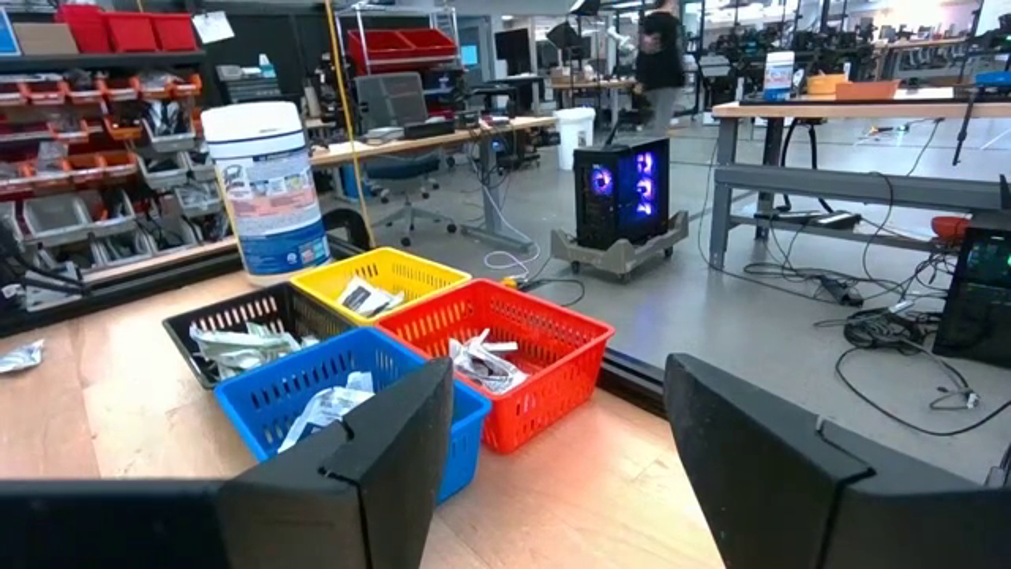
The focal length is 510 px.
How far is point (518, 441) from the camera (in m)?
0.330
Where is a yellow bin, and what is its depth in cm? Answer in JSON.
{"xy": [395, 271], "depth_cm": 56.5}
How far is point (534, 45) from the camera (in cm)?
556.5
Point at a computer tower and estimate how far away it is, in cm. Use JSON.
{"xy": [623, 173], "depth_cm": 270.9}
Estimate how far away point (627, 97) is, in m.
5.572
